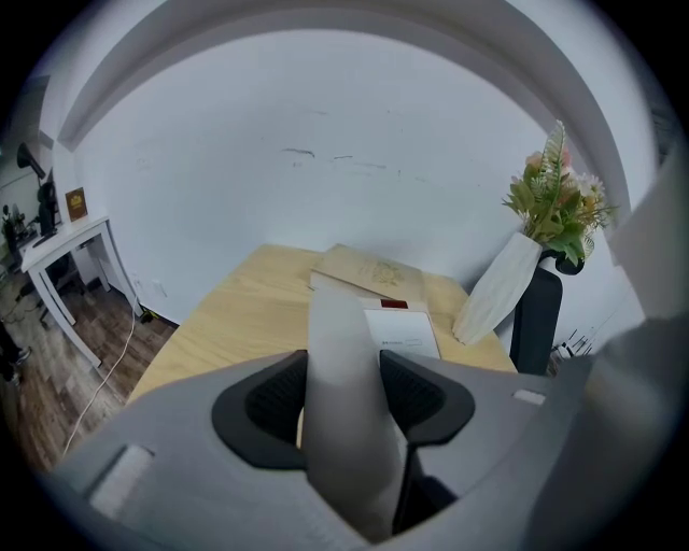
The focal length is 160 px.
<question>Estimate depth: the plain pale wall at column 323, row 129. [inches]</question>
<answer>11.8 inches</answer>
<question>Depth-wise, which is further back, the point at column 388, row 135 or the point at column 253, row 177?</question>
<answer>The point at column 253, row 177</answer>
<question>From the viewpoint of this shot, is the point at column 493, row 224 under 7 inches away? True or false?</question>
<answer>False</answer>
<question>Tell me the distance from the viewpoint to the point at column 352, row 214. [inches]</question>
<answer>15.9 inches</answer>
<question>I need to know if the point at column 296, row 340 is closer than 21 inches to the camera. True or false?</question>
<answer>True</answer>
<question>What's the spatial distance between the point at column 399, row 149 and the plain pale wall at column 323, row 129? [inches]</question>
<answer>7.2 inches</answer>
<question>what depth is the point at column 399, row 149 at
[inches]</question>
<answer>12.4 inches</answer>
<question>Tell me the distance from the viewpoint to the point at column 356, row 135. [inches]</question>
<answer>12.0 inches</answer>
